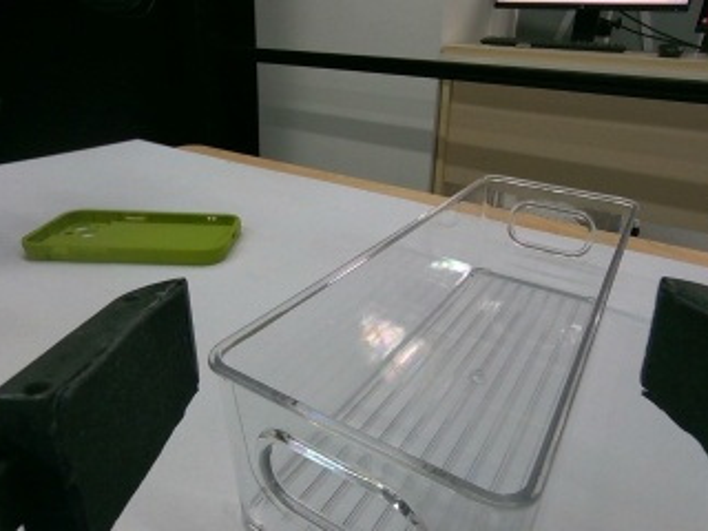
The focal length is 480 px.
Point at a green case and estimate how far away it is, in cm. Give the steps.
Location: (178, 237)
Edge pixels: (30, 234), (235, 240)
Size in the image = sqrt((235 - 30)^2 + (240 - 234)^2) = 205 px
Physical size: about 16.0 cm
Depth = focal length * physical size / size in the image = 480 * 16.0 / 205 = 37.5 cm
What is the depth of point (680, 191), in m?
1.281
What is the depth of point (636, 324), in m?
0.307
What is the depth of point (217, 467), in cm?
19.4
